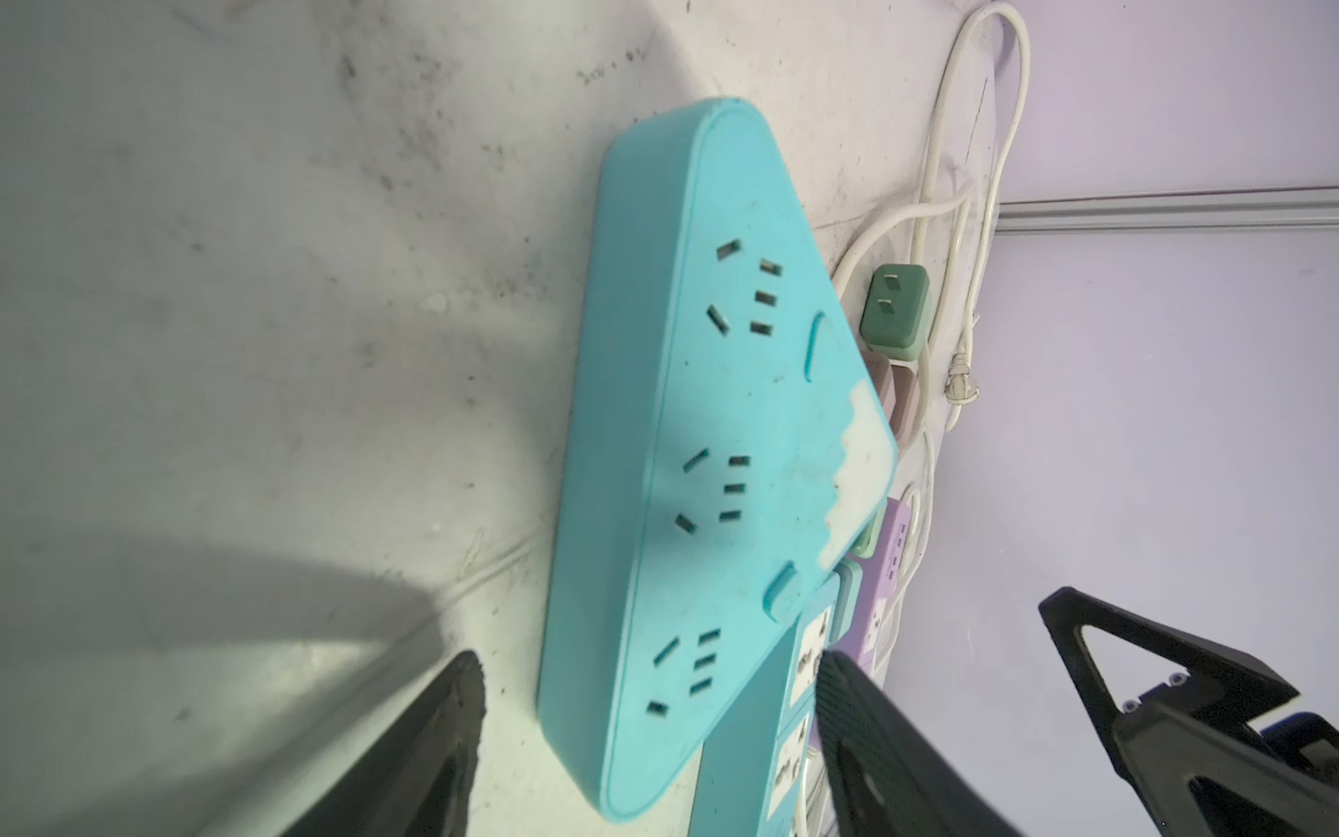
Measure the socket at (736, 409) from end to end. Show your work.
Actual size ≈ 13.9 cm
Edge pixels: (695, 750), (770, 131)
Size in the image = √((770 − 695)² + (750 − 131)²) = 624 px
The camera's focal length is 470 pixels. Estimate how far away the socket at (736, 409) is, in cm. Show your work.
Depth = focal length × actual size / size in the image = 470 × 13.9 / 624 = 10.5 cm
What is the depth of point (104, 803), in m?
0.064
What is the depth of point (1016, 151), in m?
0.557
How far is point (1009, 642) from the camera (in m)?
0.617
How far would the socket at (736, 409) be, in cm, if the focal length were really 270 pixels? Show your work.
Depth = focal length × actual size / size in the image = 270 × 13.9 / 624 = 6.0 cm
